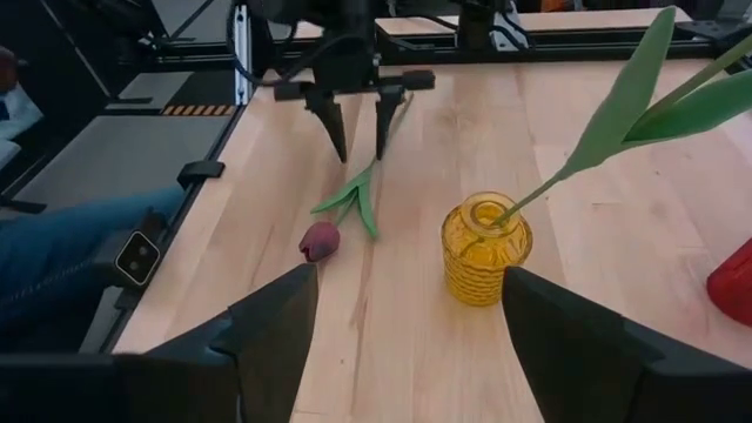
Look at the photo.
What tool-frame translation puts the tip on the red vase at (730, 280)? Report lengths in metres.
right 0.285; down 0.108; forward 0.182

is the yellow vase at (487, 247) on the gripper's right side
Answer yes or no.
Yes

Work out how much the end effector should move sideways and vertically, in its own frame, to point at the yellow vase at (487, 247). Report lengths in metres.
right 0.071; down 0.070

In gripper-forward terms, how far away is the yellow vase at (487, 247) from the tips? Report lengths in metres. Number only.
0.165

